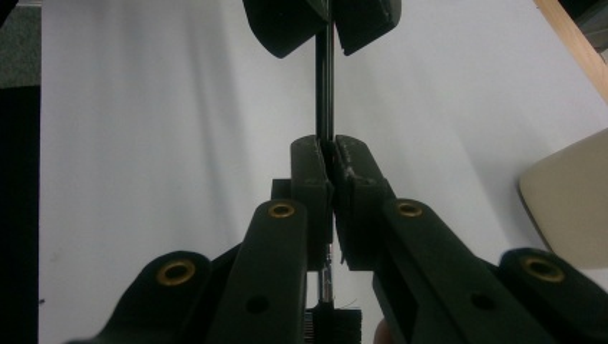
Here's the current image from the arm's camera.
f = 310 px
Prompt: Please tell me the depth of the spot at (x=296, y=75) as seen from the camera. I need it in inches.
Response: The spot at (x=296, y=75) sits about 9 inches away.

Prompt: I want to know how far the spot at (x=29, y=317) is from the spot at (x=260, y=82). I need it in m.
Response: Roughly 0.19 meters in a straight line.

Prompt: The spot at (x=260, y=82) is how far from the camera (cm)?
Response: Its depth is about 23 centimeters.

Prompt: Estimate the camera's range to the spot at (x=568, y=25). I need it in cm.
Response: The spot at (x=568, y=25) sits about 42 centimeters away.

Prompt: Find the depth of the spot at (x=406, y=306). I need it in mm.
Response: It's about 67 millimeters away.

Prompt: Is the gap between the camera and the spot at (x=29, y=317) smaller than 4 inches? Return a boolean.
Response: False

